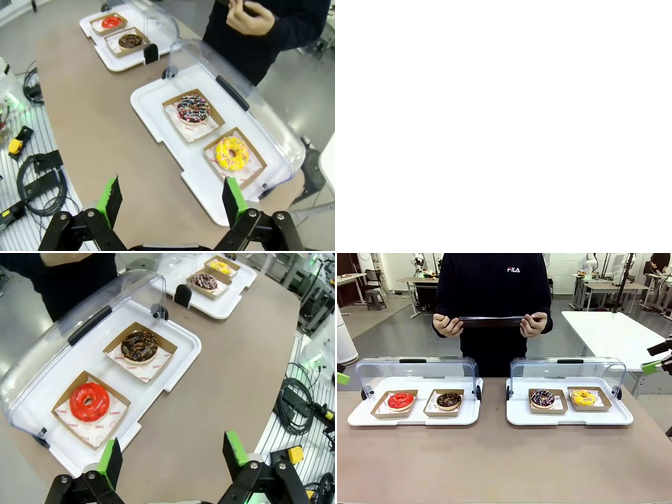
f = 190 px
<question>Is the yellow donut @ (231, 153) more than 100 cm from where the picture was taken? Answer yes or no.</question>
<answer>no</answer>
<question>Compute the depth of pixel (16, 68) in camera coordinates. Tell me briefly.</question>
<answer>Approximately 165.2 cm.</answer>
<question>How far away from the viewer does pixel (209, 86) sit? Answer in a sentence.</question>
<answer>I'd estimate 61.2 cm.</answer>
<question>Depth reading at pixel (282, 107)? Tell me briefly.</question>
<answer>Looks like 181.3 cm.</answer>
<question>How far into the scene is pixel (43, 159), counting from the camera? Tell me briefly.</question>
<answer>58.5 cm, roughly.</answer>
